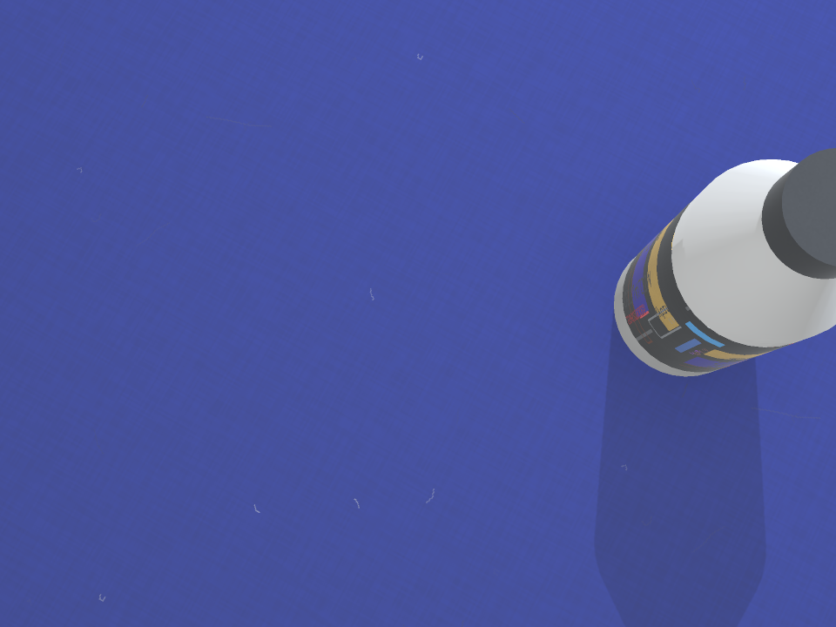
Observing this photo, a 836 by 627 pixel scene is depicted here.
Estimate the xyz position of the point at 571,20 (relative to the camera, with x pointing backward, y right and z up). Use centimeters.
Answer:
(-37.5, 6.2, 11.9)

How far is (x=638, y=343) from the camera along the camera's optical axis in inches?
13.27

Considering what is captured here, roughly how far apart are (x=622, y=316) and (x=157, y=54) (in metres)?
0.211

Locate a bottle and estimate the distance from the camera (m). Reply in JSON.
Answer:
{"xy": [736, 269], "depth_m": 0.247}

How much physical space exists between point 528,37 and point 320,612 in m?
0.237

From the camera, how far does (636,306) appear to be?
1.054 ft

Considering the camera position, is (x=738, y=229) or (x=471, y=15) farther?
(x=471, y=15)

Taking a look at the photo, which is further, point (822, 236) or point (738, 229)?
point (738, 229)

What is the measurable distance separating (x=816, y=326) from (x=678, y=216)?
5.3 cm

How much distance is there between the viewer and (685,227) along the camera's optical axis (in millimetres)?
264

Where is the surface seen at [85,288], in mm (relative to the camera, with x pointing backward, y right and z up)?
(-354, -127, 10)

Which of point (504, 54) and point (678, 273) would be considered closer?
point (678, 273)

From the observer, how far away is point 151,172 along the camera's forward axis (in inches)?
14.25

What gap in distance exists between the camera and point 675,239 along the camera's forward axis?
27.4 centimetres

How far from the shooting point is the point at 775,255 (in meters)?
0.237

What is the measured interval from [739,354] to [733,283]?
0.046 m

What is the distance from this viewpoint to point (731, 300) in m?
0.253

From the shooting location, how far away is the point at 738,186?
253 millimetres
